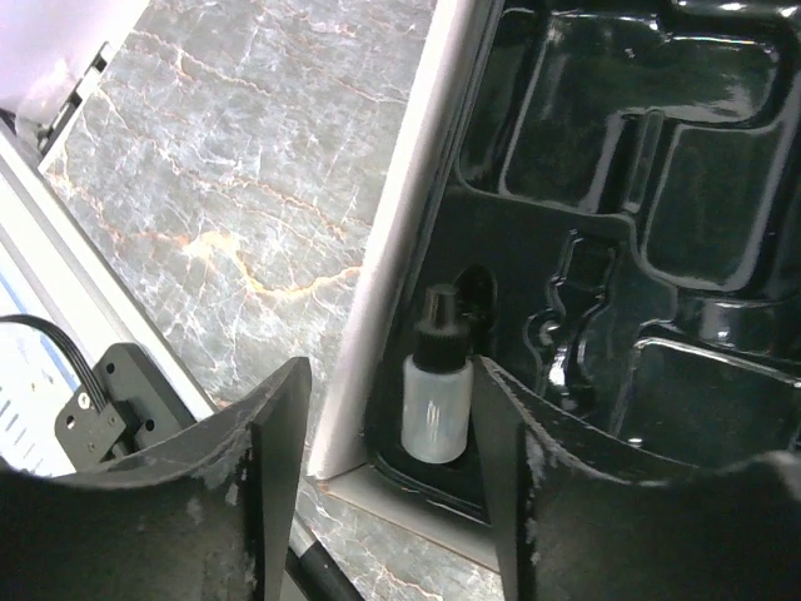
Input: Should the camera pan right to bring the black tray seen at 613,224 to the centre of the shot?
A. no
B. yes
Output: B.
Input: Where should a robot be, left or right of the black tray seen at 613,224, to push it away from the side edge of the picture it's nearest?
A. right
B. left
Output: A.
